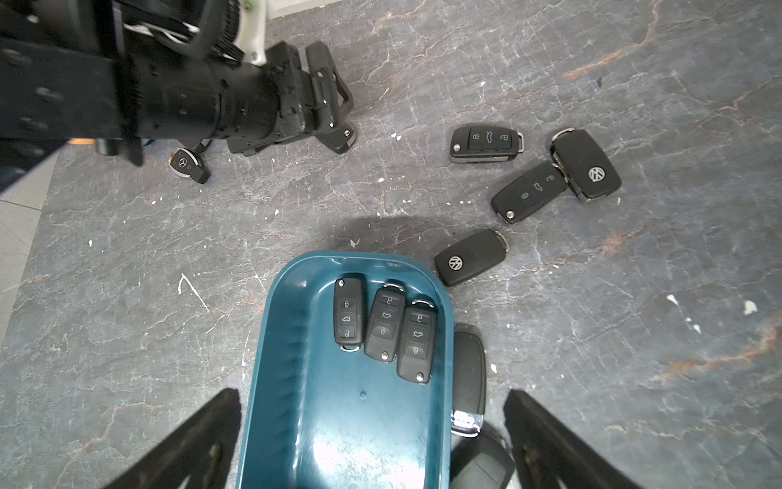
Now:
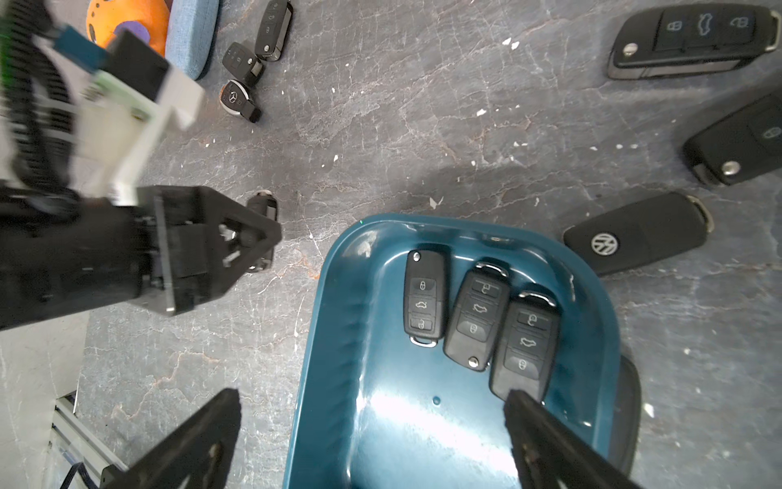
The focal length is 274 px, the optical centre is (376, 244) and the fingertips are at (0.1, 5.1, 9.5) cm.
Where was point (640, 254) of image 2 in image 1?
[474, 267]
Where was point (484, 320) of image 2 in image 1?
[389, 323]
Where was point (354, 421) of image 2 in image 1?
[298, 428]
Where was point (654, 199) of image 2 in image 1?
[478, 234]
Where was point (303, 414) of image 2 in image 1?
[252, 429]
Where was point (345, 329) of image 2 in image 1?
[287, 346]
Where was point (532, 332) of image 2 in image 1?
[420, 326]
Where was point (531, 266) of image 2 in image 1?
[418, 282]
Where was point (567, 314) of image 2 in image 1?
[439, 311]
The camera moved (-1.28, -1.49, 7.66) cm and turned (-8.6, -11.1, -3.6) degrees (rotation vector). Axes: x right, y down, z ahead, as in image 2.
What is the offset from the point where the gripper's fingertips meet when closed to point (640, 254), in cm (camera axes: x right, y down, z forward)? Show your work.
Match in image 1: (474, 267)
Lens distortion: small
Corrected for the turn = (474, 267) rotated by (8.6, 11.1, 3.6) degrees = (538, 234)
Disparity in x = 538 − 640 = -102 px
Pixels from centre = 538 − 376 = 162 px
Depth = (focal length × move right − pixels from centre × move ahead) ÷ disparity = (274 × (-1.28) − 162 × 7.66) ÷ (-102) = (-350.72 − 1240.92) ÷ (-102) = -1591.64 ÷ (-102) = 15.6 cm
Right of the camera = (x − centre x) × depth ÷ focal length = (640 − 376) × 15.6 ÷ 274 = 15.0 cm
Down from the camera = (y − centre y) × depth ÷ focal length = (254 − 244) × 15.6 ÷ 274 = 0.6 cm
Offset = (right, down, depth) − fingertips = (15.0, 0.6, 15.6) − (0.1, 5.1, 9.5) = (14.9, -4.5, 6.1) cm
Would the fingertips close on that exact spot? no
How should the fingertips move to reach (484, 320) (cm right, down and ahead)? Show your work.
Match in image 1: (389, 323)
Lens distortion: small
Corrected for the turn = (389, 323) rotated by (8.6, 11.1, 3.6) degrees = (438, 284)
Disparity in x = 438 − 484 = -46 px
Pixels from centre = 438 − 376 = 62 px
Depth = (focal length × move right − pixels from centre × move ahead) ÷ disparity = (274 × (-1.28) − 62 × 7.66) ÷ (-46) = (-350.72 − 474.92) ÷ (-46) = -825.64 ÷ (-46) = 17.9 cm
Right of the camera ≈ 7.1 cm
Down from the camera ≈ 4.6 cm
Offset = (right, down, depth) − fingertips = (7.1, 4.6, 17.9) − (0.1, 5.1, 9.5) = (7.0, -0.5, 8.4) cm
Would the fingertips close on that exact spot? no
